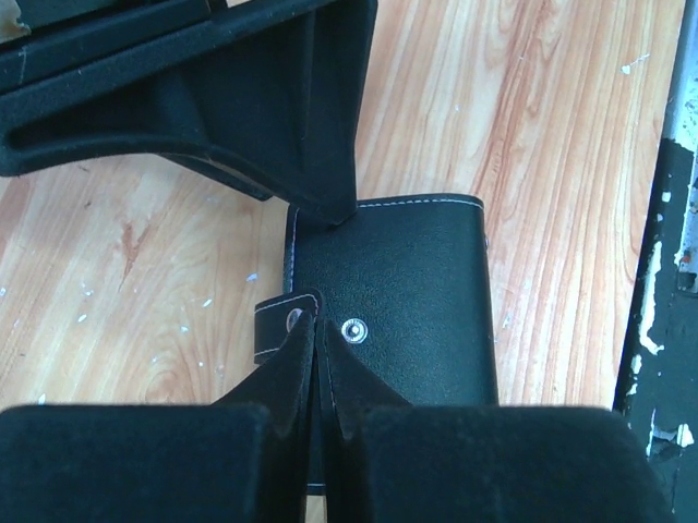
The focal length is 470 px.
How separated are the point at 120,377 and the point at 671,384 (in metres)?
0.21

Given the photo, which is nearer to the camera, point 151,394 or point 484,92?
point 151,394

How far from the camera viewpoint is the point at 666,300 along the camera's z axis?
0.19m

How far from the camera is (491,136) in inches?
8.20

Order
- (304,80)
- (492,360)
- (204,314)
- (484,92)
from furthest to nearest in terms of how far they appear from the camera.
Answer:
1. (484,92)
2. (204,314)
3. (492,360)
4. (304,80)

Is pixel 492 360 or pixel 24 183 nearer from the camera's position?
pixel 492 360

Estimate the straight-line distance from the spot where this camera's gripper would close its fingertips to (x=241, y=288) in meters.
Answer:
0.06

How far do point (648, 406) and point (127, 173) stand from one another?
0.23 metres

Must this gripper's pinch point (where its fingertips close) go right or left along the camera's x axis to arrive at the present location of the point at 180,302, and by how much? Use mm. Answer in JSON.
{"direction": "left", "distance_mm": 61}

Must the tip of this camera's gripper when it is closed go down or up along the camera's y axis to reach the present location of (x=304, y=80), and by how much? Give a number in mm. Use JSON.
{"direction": "up", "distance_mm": 67}

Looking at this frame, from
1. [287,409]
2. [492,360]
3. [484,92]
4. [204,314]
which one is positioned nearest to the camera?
[287,409]

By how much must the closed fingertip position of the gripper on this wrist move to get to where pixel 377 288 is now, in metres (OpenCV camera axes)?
(0.019, -0.011, 0.016)

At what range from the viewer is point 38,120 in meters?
0.07

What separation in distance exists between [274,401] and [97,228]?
161 mm

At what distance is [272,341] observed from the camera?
0.16m

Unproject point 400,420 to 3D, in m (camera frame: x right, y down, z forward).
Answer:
(0.004, 0.011, 0.034)

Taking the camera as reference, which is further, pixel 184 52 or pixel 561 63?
pixel 561 63

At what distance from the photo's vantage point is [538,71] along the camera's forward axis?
0.22 m

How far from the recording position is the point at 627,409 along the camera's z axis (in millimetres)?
178

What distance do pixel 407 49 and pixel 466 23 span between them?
3.1cm

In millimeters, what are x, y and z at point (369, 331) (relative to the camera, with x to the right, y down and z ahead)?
(7, 24, 161)

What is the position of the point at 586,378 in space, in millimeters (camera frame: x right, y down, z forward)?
(89, 44, 180)

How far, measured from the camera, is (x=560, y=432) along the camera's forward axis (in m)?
0.03

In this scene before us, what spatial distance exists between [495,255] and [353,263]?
63mm

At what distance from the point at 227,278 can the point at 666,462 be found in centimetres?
17.8

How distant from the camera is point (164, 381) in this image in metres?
0.18

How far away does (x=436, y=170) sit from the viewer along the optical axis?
20.5 cm
